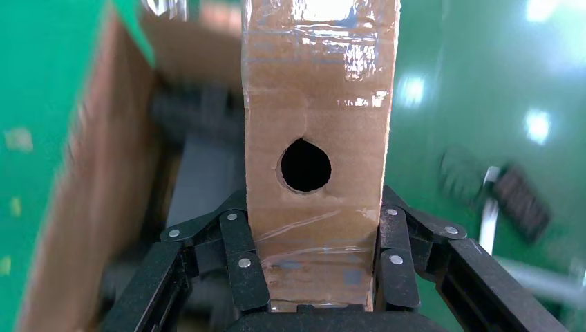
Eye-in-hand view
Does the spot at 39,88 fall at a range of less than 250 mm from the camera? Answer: no
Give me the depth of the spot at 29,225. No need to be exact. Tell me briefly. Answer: Somewhere near 433 mm.
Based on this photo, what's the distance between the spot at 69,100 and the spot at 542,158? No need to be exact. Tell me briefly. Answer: Just about 849 mm.
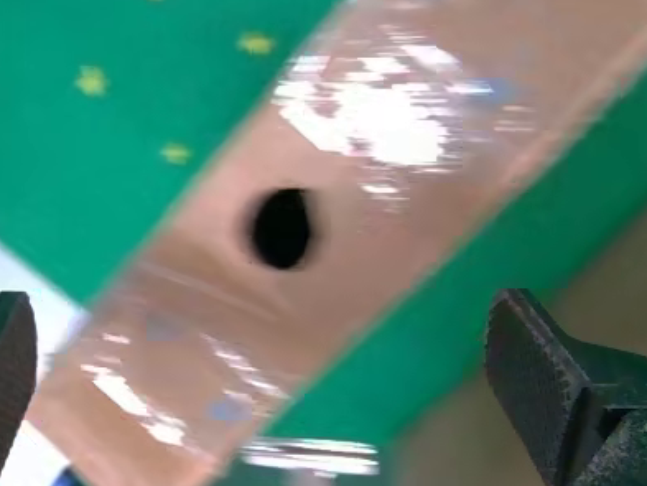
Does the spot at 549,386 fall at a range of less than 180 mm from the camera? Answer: yes
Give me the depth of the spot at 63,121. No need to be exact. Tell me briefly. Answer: Somewhere near 392 mm.
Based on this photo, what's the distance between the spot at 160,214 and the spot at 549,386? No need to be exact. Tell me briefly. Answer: Just about 304 mm.
